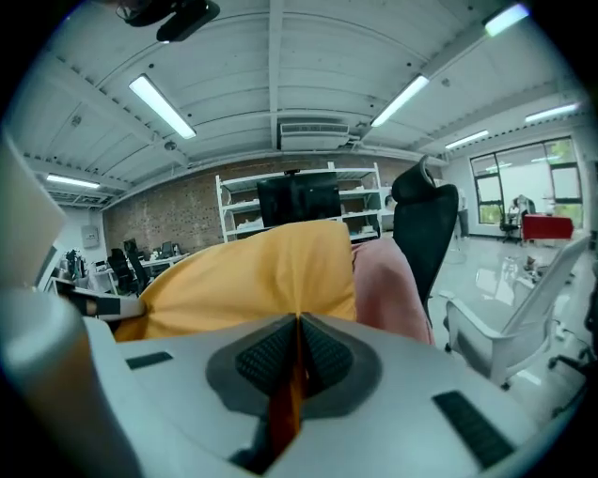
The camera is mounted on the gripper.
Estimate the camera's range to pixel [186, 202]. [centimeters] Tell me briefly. From the lens, pixel [186, 202] is about 261.0 centimeters away.
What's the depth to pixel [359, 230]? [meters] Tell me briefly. The distance from the camera to pixel [359, 230] is 3.119 meters.
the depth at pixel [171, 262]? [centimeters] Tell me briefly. The z-distance from the camera to pixel [171, 262] is 205.2 centimeters.
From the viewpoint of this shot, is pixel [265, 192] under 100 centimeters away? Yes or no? No
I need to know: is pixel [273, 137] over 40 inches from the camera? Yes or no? Yes
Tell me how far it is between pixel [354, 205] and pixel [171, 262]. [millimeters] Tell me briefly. The estimated distance from pixel [171, 262] to pixel [354, 205] is 3929 millimeters.
